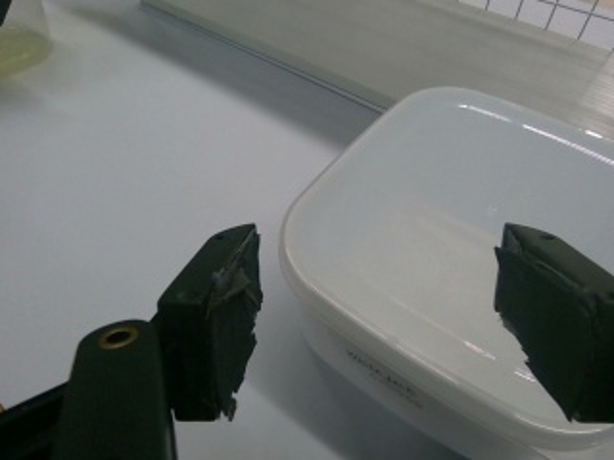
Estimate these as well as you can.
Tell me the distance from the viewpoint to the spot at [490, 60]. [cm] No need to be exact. ~28 centimeters
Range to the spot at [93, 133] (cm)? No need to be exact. ~27 centimeters
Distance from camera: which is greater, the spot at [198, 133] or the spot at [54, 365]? the spot at [198, 133]
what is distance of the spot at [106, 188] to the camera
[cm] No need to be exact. ~24 centimeters
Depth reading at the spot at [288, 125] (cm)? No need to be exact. ~27 centimeters
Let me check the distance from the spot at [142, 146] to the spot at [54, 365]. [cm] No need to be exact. ~13 centimeters
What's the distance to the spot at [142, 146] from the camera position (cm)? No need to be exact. ~26 centimeters
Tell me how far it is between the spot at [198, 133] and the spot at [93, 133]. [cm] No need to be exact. ~7 centimeters
